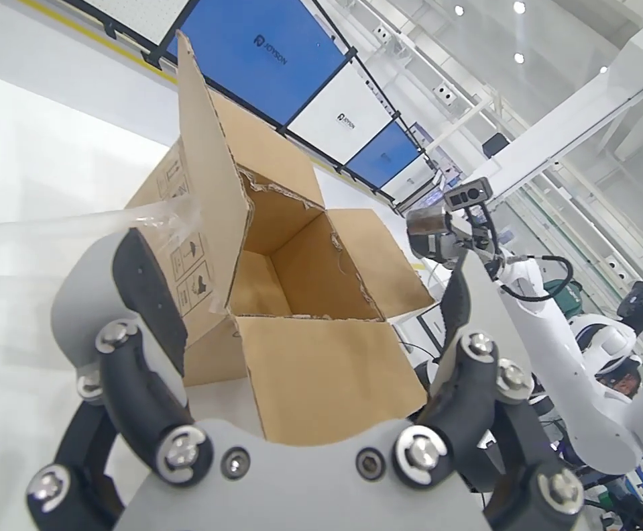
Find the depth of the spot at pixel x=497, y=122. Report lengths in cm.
714.1 cm.
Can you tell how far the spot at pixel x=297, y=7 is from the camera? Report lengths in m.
2.289 m.
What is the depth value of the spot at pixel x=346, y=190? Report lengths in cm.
431.8 cm.
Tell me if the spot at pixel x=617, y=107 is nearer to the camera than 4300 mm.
No.
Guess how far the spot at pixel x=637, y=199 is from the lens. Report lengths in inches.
285.4 in.
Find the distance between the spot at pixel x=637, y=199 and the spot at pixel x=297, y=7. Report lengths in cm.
905.8 cm.
